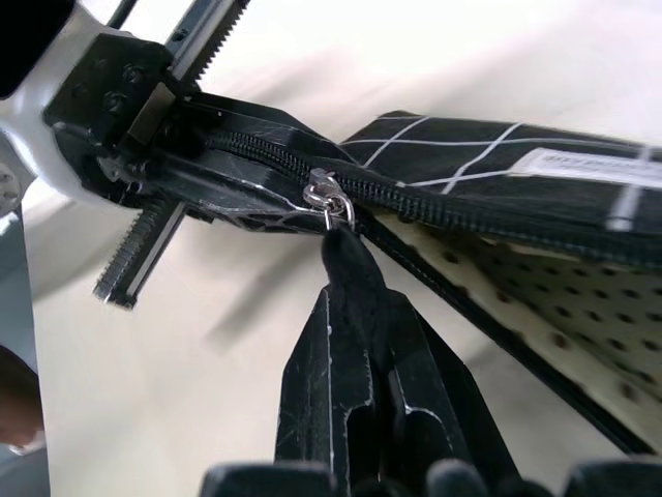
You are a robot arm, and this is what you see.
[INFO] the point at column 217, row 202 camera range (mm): 109
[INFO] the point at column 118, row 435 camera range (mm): 168
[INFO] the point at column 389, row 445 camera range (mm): 62
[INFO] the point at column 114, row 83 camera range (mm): 114
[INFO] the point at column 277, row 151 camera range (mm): 101
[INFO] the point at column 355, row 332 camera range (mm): 70
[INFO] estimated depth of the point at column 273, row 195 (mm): 99
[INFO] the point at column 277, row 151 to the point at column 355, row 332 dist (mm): 52
